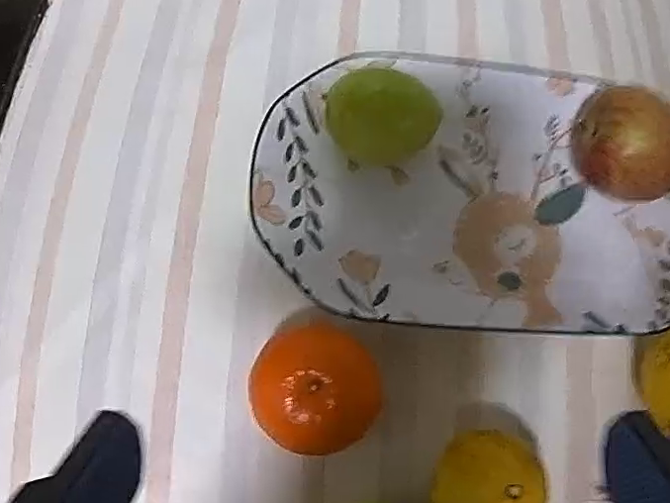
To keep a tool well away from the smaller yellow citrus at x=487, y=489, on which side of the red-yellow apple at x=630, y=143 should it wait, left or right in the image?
right
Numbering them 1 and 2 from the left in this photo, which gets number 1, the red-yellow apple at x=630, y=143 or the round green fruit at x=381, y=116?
the round green fruit
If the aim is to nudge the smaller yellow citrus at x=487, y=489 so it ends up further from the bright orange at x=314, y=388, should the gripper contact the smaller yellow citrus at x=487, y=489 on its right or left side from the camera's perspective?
left
